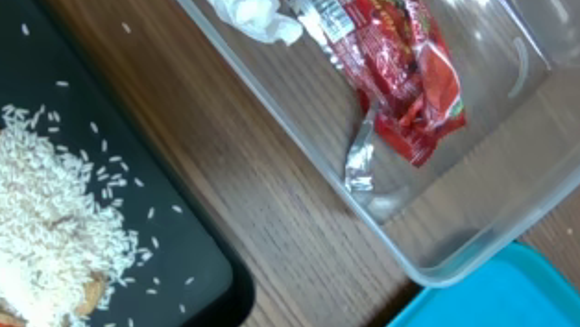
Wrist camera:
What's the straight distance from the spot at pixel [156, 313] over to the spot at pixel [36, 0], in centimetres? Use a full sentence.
The spot at pixel [36, 0] lies at a distance from the spot at pixel [156, 313] of about 19.4 centimetres.
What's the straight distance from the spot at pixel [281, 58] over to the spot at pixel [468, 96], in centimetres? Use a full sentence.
The spot at pixel [468, 96] lies at a distance from the spot at pixel [281, 58] of about 12.4 centimetres.
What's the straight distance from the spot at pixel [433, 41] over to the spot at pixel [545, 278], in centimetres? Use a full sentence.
The spot at pixel [545, 278] lies at a distance from the spot at pixel [433, 41] of about 18.0 centimetres.
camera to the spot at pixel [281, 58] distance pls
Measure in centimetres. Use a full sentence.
The range from the camera to the spot at pixel [281, 58] is 36.7 centimetres.
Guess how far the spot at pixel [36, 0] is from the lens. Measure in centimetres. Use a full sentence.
Along the camera's viewing axis, the spot at pixel [36, 0] is 33.9 centimetres out.
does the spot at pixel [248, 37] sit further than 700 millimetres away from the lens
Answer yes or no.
no
